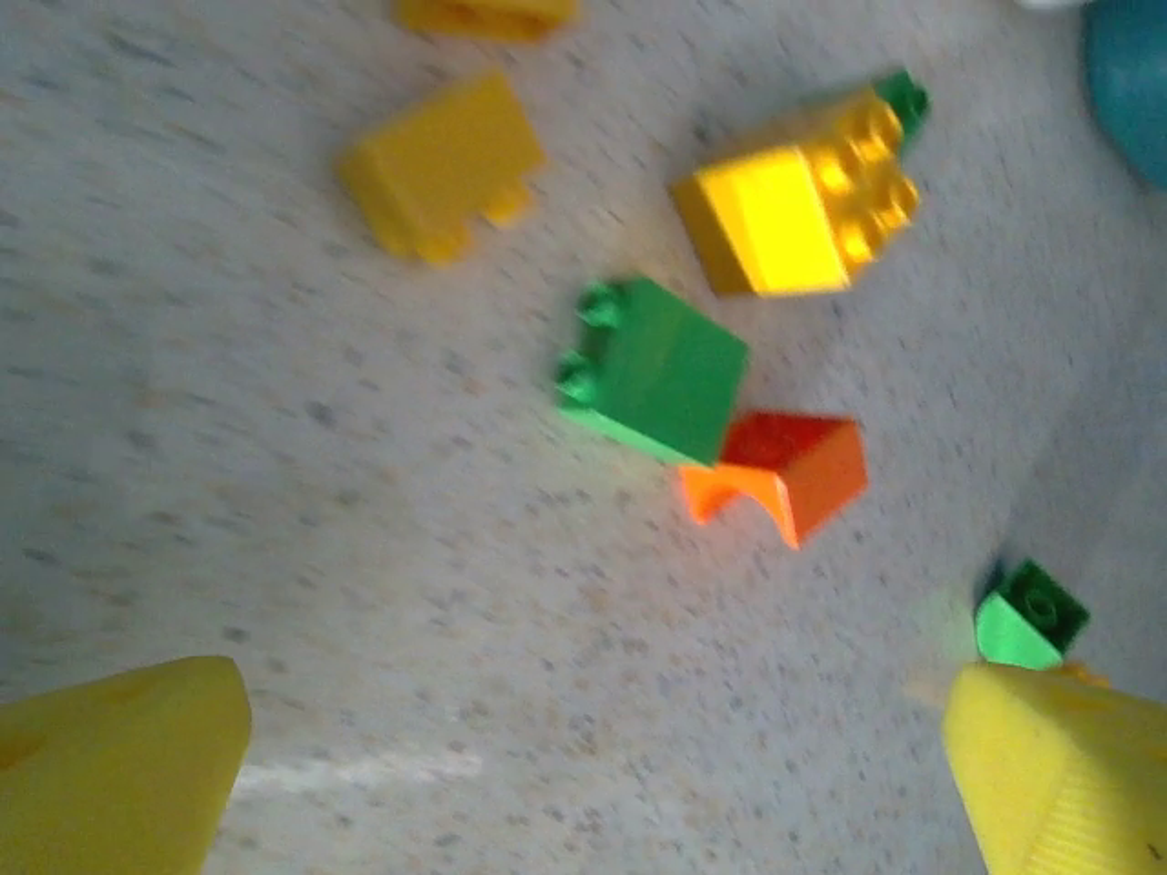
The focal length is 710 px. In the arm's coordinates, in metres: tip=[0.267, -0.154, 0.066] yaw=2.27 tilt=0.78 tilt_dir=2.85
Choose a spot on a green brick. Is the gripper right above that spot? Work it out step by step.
Green brick: at (657, 370)
Going straight down, the gripper lands at: (407, 594)
Error right in the image: about 0.051 m
Error up in the image: about 0.043 m
Image right, in the arm's axes = (cos(yaw), sin(yaw)) = (cos(2.27), sin(2.27)) = (-0.644, 0.765)
Image up, in the arm's axes = (-sin(yaw), cos(yaw)) = (-0.765, -0.644)
Move = error right * image right + error up * image up = 0.051 * (-0.644, 0.765) + 0.043 * (-0.765, -0.644) = (-0.066, 0.011) m
Goal = tip + move = (0.267, -0.154) + (-0.066, 0.011) = (0.201, -0.143) m
Distance to move = sqrt((-0.066)^2 + 0.011^2) = 0.067 m
Lined up (within 0.02 m)? 0.067 >= 0.02, so no
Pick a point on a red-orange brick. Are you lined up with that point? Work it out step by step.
Red-orange brick: at (784, 478)
Going straight down, the gripper lands at: (407, 594)
Error right in the image: about 0.074 m
Error up in the image: about 0.020 m
Image right, in the arm's axes = (cos(yaw), sin(yaw)) = (cos(2.27), sin(2.27)) = (-0.644, 0.765)
Image up, in the arm's axes = (-sin(yaw), cos(yaw)) = (-0.765, -0.644)
Move = error right * image right + error up * image up = 0.074 * (-0.644, 0.765) + 0.020 * (-0.765, -0.644) = (-0.063, 0.044) m
Goal = tip + move = (0.267, -0.154) + (-0.063, 0.044) = (0.204, -0.110) m
Distance to move = sqrt((-0.063)^2 + 0.044^2) = 0.077 m
Lined up (within 0.02 m)? 0.077 >= 0.02, so no
